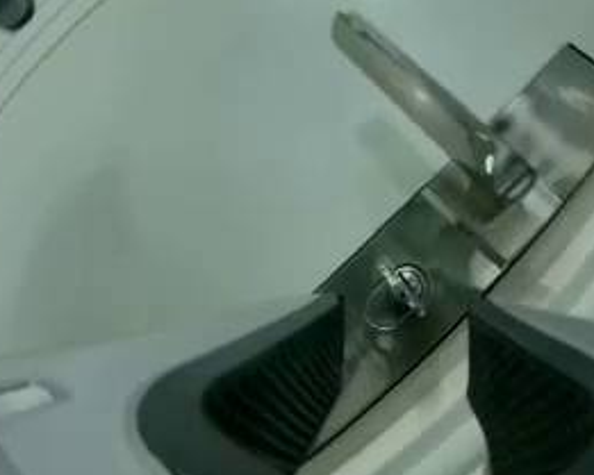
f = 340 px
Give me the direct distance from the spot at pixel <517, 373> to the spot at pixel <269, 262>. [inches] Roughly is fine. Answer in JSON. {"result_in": 7}
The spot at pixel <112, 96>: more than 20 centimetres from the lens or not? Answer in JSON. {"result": true}
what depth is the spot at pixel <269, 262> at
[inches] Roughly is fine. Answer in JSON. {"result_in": 9}
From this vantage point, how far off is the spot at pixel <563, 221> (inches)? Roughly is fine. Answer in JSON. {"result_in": 6}
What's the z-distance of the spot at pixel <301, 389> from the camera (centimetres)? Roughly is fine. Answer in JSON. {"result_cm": 10}
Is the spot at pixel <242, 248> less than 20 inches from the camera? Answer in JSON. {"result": true}
